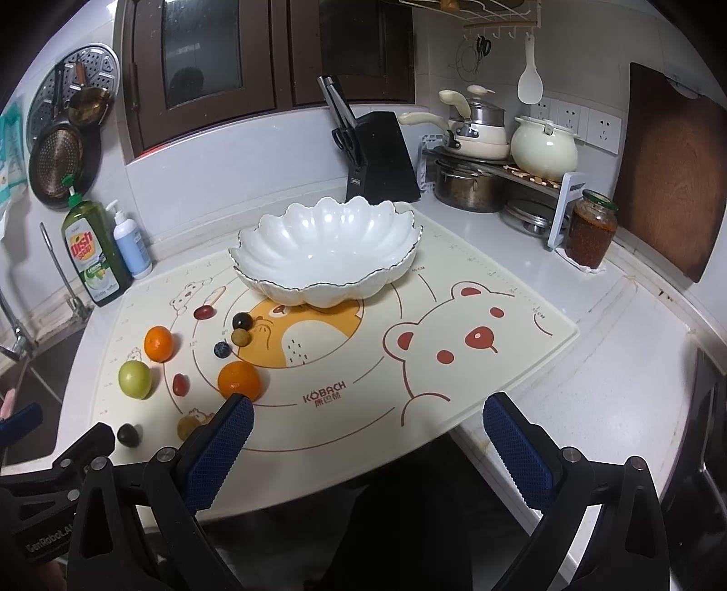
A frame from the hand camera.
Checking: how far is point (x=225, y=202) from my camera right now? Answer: It's 0.555 meters away.
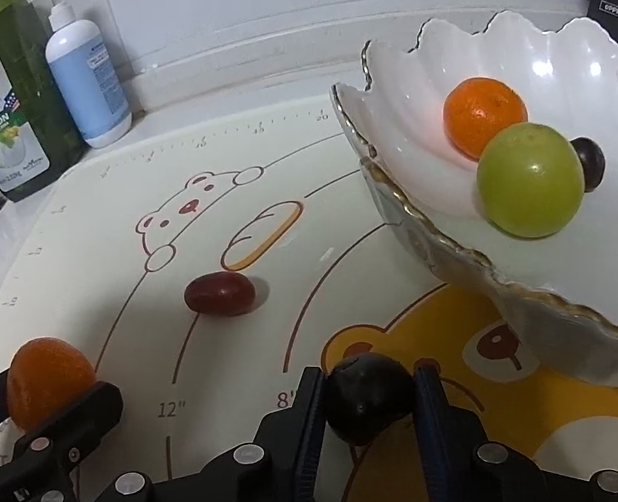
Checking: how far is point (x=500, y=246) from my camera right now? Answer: It's 0.159 meters away.
